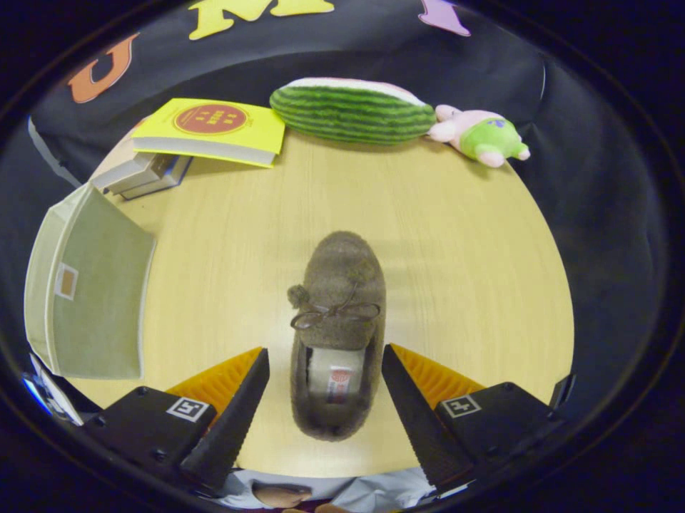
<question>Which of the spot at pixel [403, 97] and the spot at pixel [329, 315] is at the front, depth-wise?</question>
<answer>the spot at pixel [329, 315]</answer>
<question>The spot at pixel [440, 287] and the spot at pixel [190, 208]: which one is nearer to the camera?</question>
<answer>the spot at pixel [440, 287]</answer>
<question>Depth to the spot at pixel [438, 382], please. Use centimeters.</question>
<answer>9.3 cm</answer>
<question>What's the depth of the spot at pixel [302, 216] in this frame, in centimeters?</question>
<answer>31.8 cm</answer>
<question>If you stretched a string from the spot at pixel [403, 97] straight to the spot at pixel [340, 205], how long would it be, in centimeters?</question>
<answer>23.4 cm</answer>
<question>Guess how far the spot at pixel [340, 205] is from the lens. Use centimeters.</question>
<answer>32.8 cm</answer>
